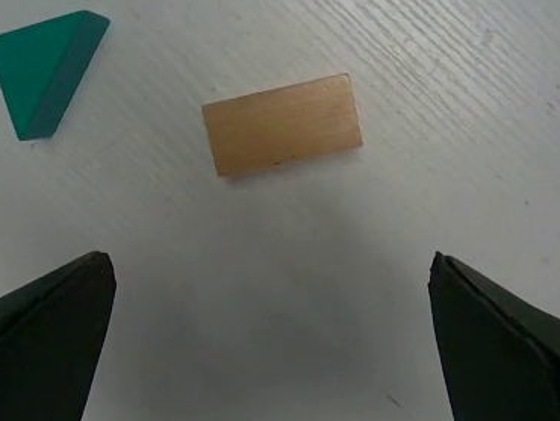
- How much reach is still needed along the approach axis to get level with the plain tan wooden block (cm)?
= 6.0
